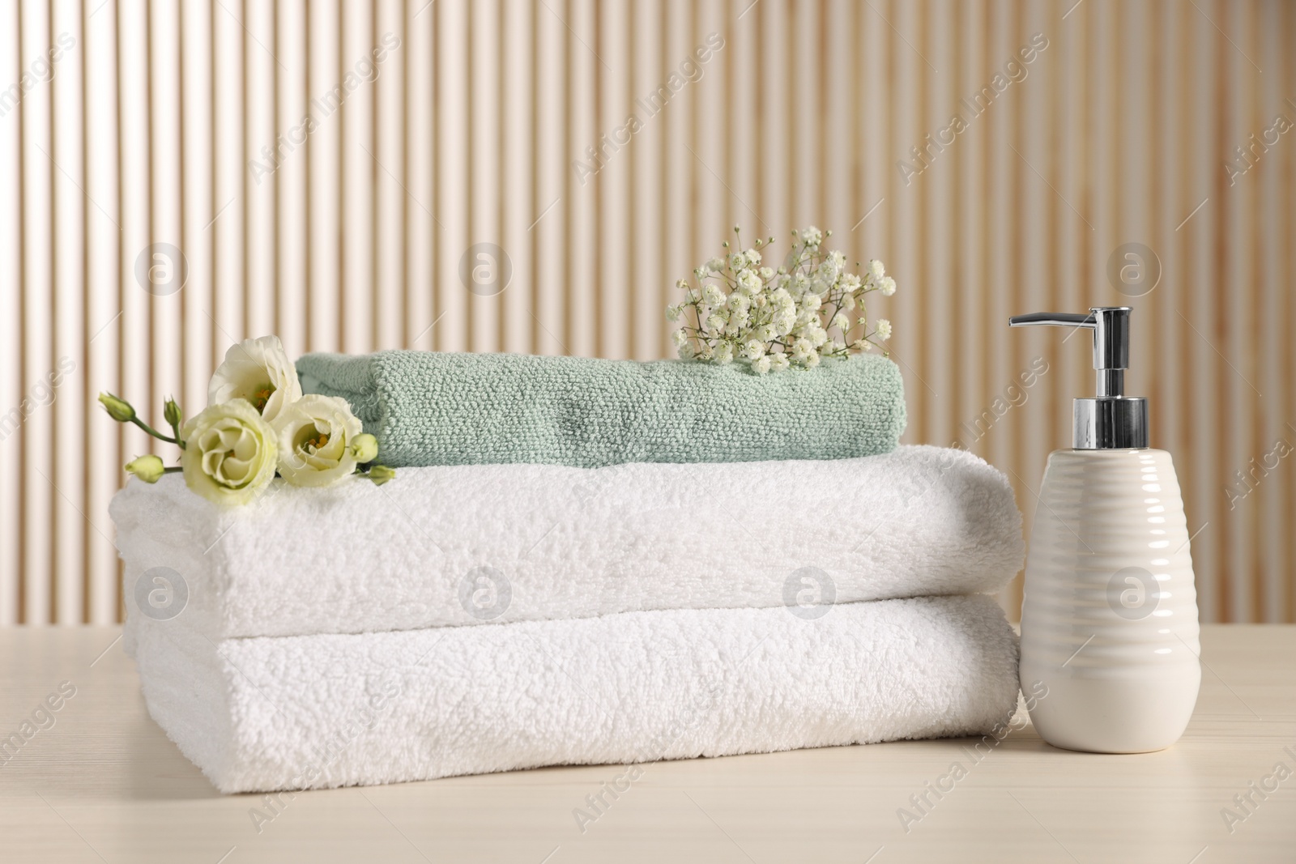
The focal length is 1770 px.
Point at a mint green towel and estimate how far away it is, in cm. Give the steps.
Pixel: (608, 408)
Edge pixels: (302, 388), (904, 419)
Apparent span = √((904 − 302)² + (419 − 388)²) = 603 px
Actual span ≈ 24.1 cm
Depth = focal length × actual span / apparent span = 1770 × 24.1 / 603 = 70.7 cm
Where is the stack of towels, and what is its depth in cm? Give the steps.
Pixel: (578, 578)
Edge pixels: (131, 610), (1019, 546)
Apparent span = √((1019 − 131)² + (610 − 546)²) = 890 px
Actual span ≈ 34.3 cm
Depth = focal length × actual span / apparent span = 1770 × 34.3 / 890 = 68.2 cm
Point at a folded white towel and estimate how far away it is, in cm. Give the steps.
Pixel: (572, 544)
Edge pixels: (125, 557), (1019, 518)
Apparent span = √((1019 − 125)² + (557 − 518)²) = 895 px
Actual span ≈ 34.2 cm
Depth = focal length × actual span / apparent span = 1770 × 34.2 / 895 = 67.6 cm
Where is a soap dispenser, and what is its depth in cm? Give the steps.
Pixel: (1110, 574)
Edge pixels: (1102, 310), (1114, 749)
Apparent span = √((1114 − 1102)² + (749 − 310)²) = 439 px
Actual span ≈ 16.9 cm
Depth = focal length × actual span / apparent span = 1770 × 16.9 / 439 = 68.1 cm
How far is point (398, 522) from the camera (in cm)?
65.2
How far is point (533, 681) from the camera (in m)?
0.659
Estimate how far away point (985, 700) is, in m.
0.718
